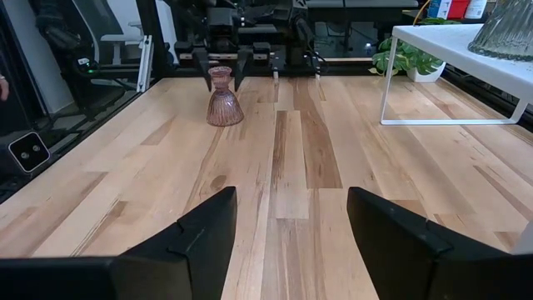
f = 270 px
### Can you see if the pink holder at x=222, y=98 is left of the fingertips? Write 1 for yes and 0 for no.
1

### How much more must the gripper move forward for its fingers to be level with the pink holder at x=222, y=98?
0.376 meters

